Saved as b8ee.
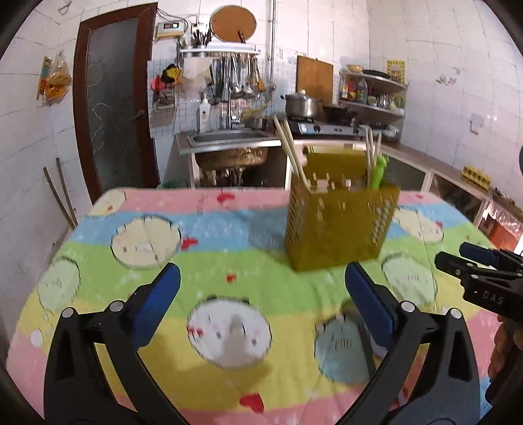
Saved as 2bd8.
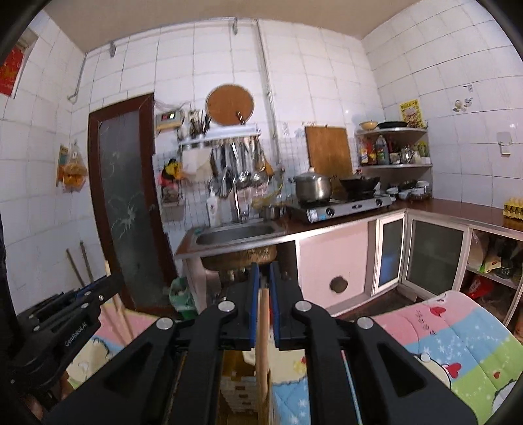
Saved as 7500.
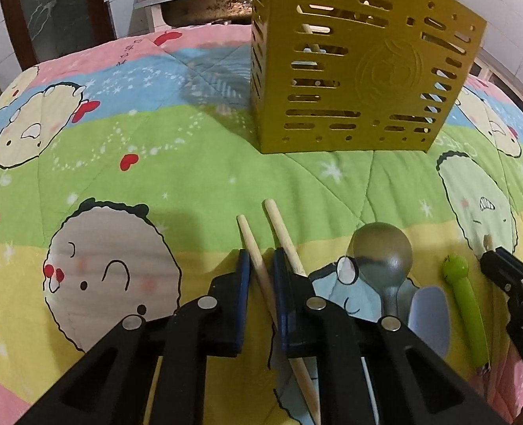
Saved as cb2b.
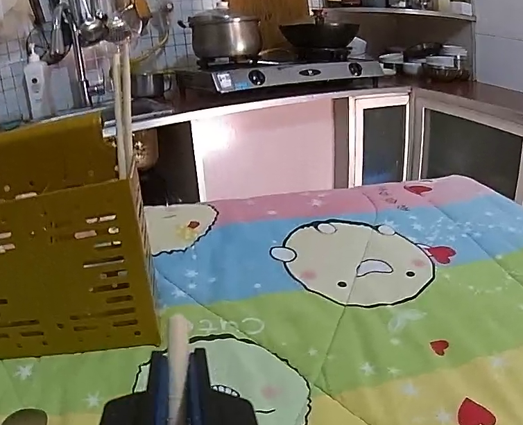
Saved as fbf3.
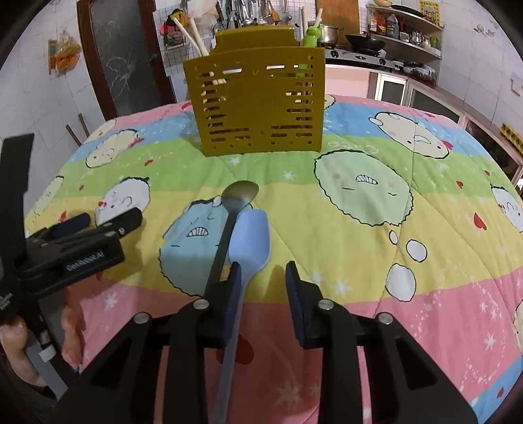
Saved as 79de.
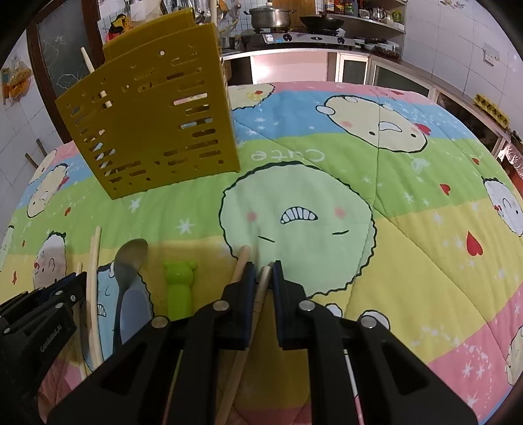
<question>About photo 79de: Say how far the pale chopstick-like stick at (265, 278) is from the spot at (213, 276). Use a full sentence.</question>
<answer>The actual distance between the pale chopstick-like stick at (265, 278) and the spot at (213, 276) is close to 1.3 inches.</answer>
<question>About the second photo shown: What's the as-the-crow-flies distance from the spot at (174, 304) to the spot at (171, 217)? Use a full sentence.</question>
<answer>The Euclidean distance from the spot at (174, 304) to the spot at (171, 217) measures 25.0 inches.</answer>
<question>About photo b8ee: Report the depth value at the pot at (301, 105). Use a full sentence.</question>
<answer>Seen from the camera, the pot at (301, 105) lies at a depth of 49.0 inches.</answer>
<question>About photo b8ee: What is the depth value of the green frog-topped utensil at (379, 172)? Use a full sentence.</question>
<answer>The photo places the green frog-topped utensil at (379, 172) at a depth of 11.0 inches.</answer>
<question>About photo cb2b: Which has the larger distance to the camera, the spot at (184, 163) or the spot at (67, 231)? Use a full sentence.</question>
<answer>Depth comparison of the spot at (184, 163) and the spot at (67, 231): the farther is the spot at (184, 163).</answer>
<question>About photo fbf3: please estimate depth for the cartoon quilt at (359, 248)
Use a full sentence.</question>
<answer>Seen from the camera, the cartoon quilt at (359, 248) lies at a depth of 5.7 inches.</answer>
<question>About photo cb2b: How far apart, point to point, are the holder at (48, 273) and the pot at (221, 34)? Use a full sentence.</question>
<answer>The actual distance between the holder at (48, 273) and the pot at (221, 34) is close to 48.8 inches.</answer>
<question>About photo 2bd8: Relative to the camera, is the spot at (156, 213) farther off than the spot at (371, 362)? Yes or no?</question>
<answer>yes</answer>
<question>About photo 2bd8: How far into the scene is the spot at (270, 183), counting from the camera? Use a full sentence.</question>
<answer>Measured from the camera, the spot at (270, 183) is 58.8 inches away.</answer>
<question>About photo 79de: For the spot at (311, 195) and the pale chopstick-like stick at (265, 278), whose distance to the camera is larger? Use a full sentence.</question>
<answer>Comparing how far the spot at (311, 195) and the pale chopstick-like stick at (265, 278) are from the camera, the farther is the spot at (311, 195).</answer>
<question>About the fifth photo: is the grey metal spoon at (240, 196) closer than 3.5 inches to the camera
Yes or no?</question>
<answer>no</answer>
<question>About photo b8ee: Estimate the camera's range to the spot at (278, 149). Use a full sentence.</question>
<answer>The spot at (278, 149) has a depth from the camera of 47.6 inches.</answer>
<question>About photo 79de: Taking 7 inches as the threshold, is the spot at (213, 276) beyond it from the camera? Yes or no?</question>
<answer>no</answer>
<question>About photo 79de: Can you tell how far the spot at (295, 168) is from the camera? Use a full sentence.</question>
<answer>The spot at (295, 168) is at a depth of 6.7 inches.</answer>
